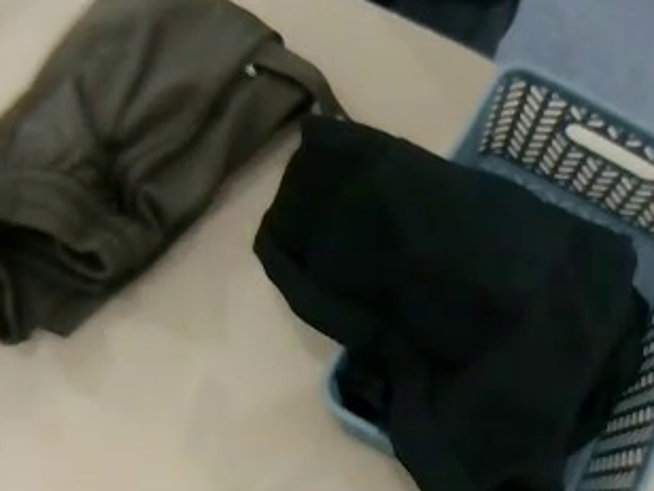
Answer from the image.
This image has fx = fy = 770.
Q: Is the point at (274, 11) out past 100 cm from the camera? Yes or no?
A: No
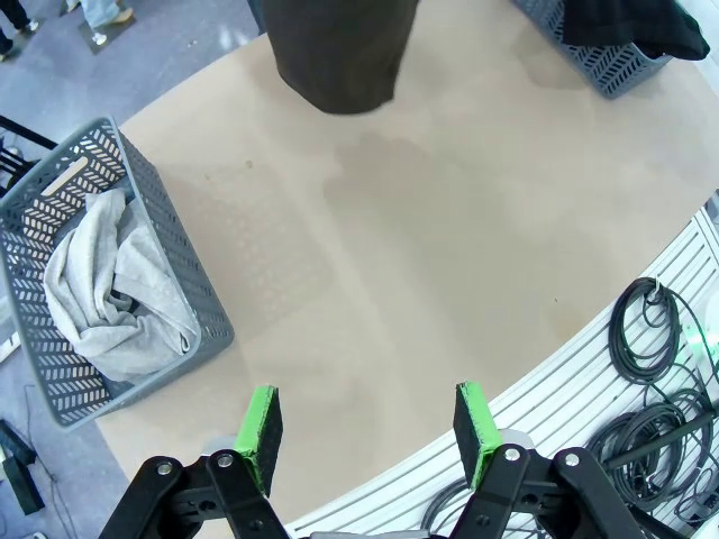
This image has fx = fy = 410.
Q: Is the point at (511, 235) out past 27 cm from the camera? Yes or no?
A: Yes
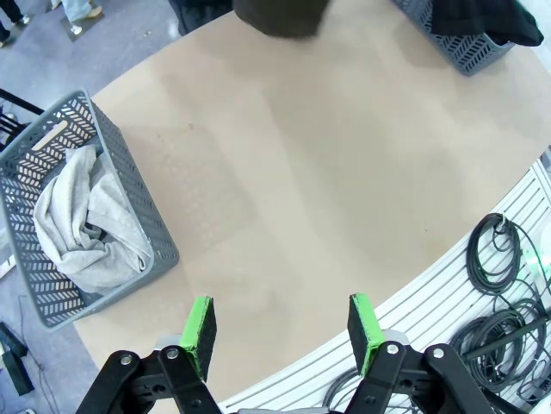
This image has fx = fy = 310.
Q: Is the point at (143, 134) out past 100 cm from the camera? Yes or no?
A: No
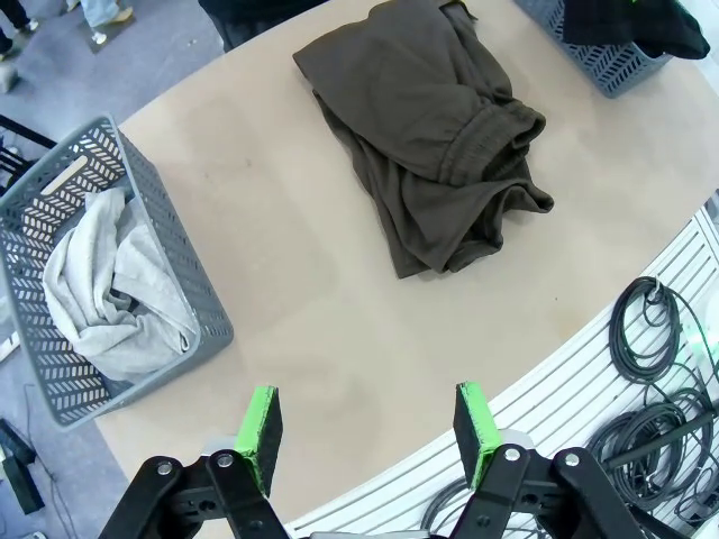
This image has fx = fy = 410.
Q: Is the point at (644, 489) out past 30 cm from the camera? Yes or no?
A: Yes
